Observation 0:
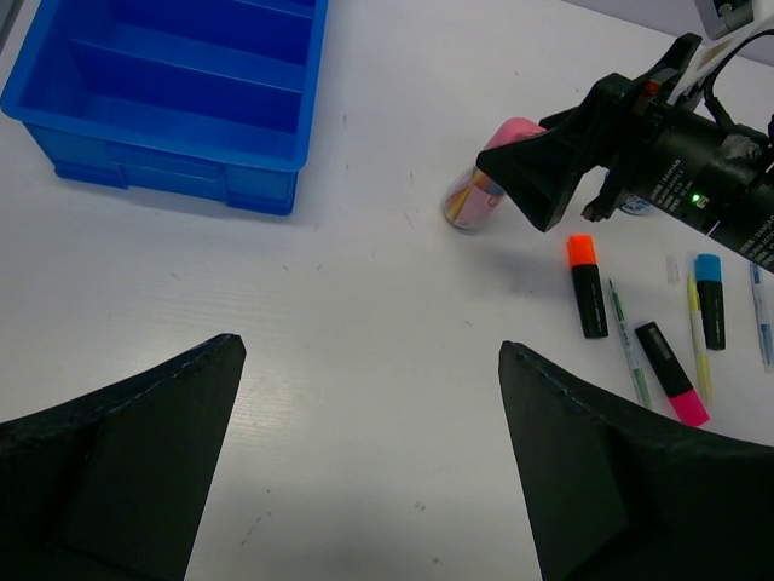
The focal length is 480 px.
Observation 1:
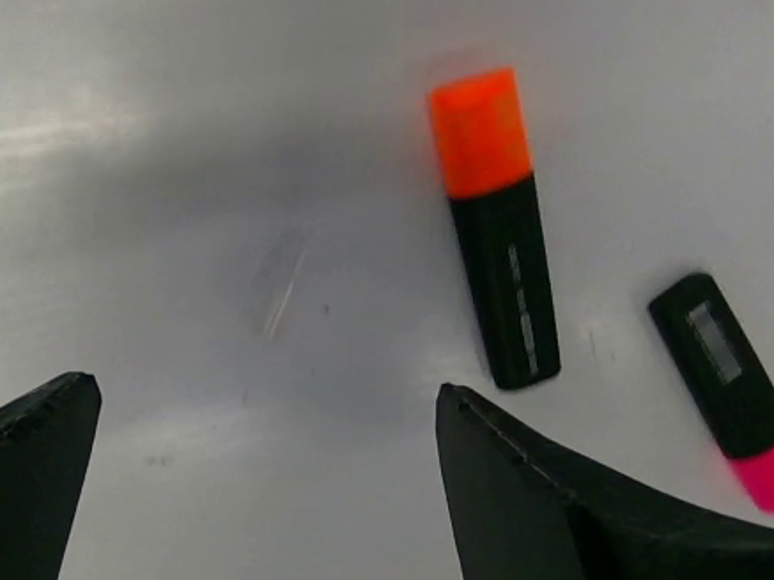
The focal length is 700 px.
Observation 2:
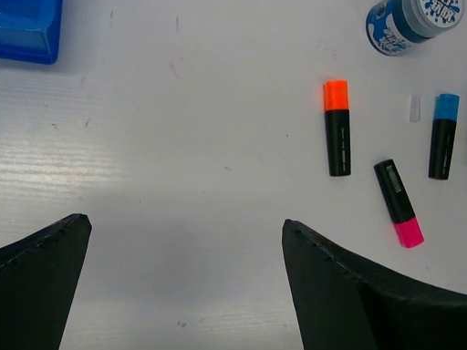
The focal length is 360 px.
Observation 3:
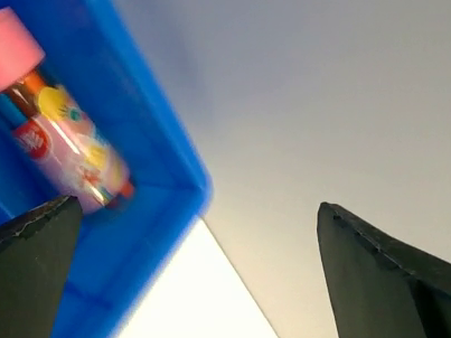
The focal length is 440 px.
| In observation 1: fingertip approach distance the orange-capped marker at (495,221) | 78 millimeters |
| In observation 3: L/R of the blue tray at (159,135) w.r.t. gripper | left |
